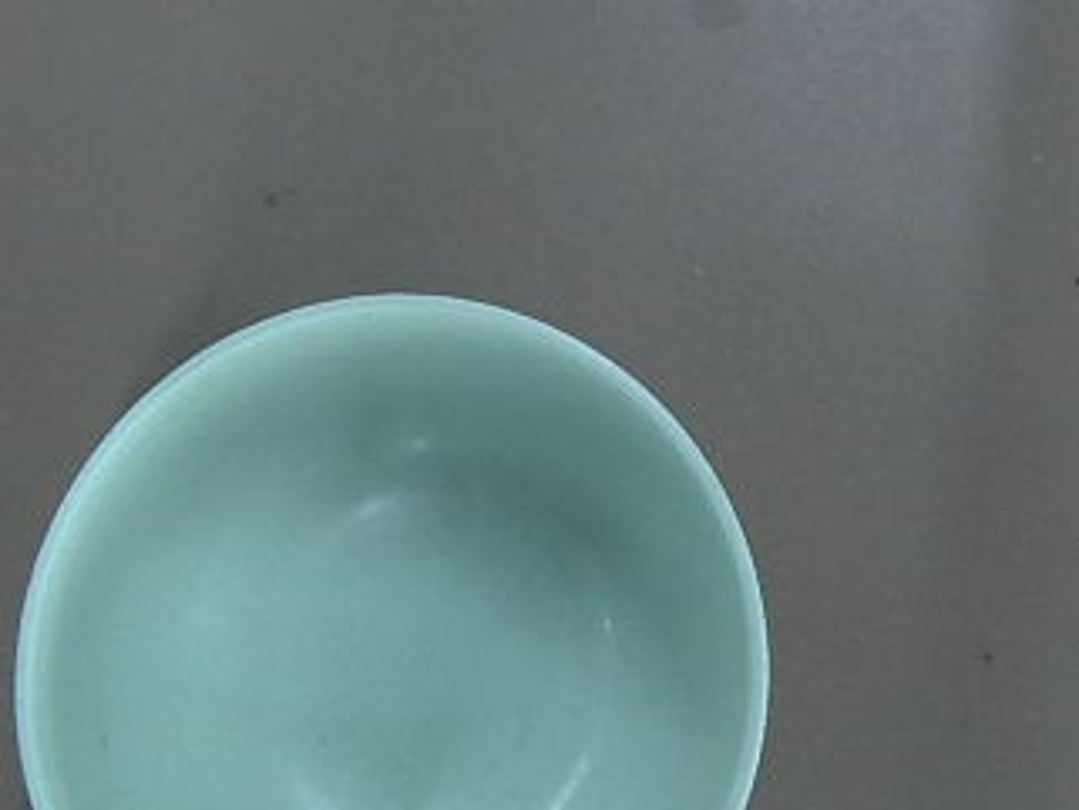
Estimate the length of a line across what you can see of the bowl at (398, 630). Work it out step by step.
Physical size: about 13.5 cm
Edge pixels: (18, 682), (768, 682)
Apparent size = 768 - 18 = 750 px
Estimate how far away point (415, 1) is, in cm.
36.6
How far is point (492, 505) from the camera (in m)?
0.333
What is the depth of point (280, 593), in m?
0.328
